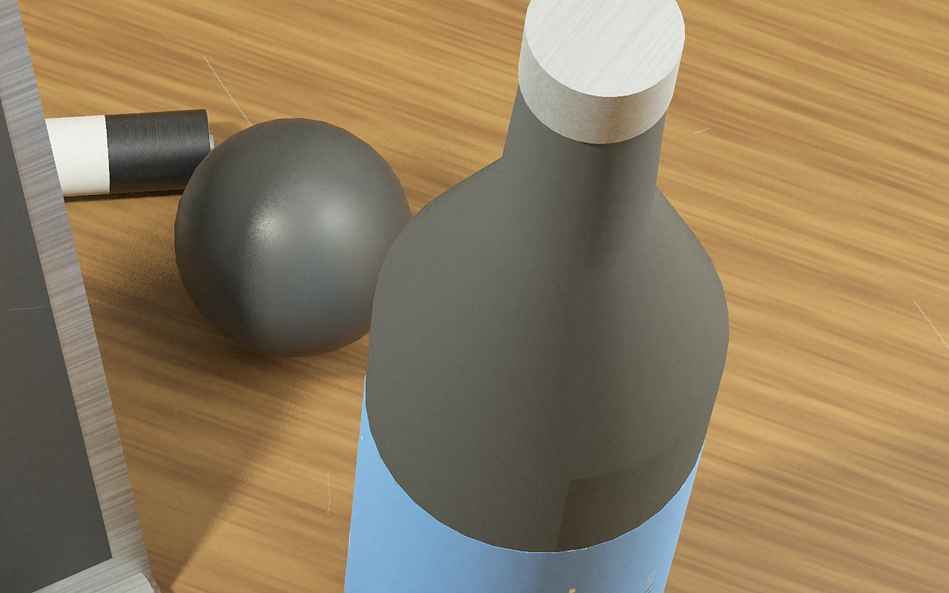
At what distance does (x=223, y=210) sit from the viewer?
99.6 centimetres

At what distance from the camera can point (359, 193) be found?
998 millimetres

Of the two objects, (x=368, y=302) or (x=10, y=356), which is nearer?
(x=10, y=356)

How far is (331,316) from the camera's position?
3.280 ft

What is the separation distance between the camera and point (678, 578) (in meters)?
1.017

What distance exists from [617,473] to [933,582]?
0.220 metres

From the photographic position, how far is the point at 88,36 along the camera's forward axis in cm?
108.2

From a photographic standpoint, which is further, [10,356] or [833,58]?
[833,58]

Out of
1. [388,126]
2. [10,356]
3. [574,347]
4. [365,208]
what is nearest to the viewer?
[574,347]

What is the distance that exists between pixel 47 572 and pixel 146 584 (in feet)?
0.091

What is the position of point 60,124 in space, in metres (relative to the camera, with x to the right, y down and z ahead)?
(-0.110, -0.046, 1.045)

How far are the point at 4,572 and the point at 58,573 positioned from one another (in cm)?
1.5

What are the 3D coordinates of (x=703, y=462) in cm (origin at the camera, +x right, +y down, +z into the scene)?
(6.0, 4.3, 103.3)

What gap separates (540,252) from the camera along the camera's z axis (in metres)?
0.784

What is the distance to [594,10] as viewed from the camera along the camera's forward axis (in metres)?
0.739

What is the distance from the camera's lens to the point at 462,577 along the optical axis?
87.0 cm

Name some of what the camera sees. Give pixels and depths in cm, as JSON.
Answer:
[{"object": "ball", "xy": [288, 236], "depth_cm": 99.0}, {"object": "bottle", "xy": [545, 339], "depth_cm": 79.8}]

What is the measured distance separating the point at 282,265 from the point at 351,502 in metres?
0.070
